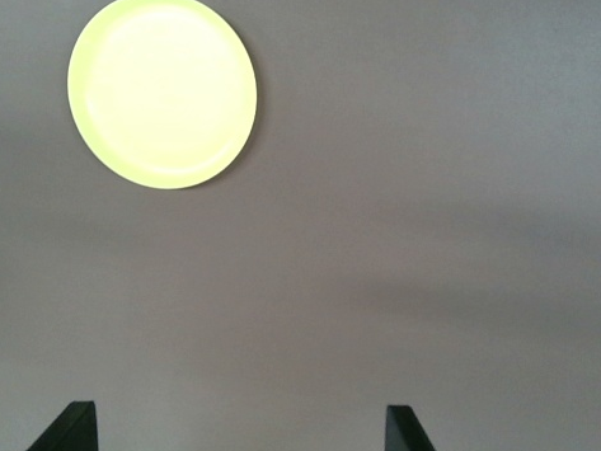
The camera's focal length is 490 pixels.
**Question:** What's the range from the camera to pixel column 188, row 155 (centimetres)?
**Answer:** 50.3

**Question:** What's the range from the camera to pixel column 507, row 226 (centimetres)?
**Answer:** 53.0

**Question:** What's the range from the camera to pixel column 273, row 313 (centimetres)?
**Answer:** 56.1

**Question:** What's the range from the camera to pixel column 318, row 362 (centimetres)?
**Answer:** 58.0

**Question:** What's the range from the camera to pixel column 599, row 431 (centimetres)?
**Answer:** 60.6

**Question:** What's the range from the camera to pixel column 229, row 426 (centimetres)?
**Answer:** 60.8

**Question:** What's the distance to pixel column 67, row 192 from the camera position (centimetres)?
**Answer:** 52.0

